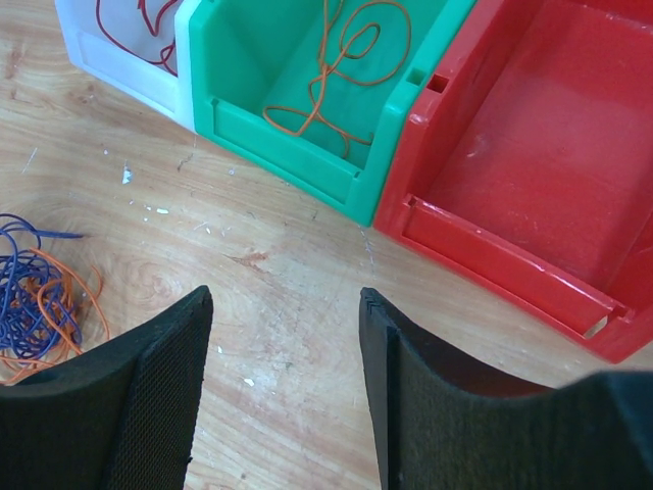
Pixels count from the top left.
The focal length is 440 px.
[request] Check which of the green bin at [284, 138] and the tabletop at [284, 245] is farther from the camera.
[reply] tabletop
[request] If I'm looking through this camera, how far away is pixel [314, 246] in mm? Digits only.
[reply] 258
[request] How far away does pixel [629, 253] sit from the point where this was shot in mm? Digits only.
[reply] 217
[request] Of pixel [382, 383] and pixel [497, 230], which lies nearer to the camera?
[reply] pixel [382, 383]
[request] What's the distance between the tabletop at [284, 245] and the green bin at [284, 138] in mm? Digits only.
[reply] 67
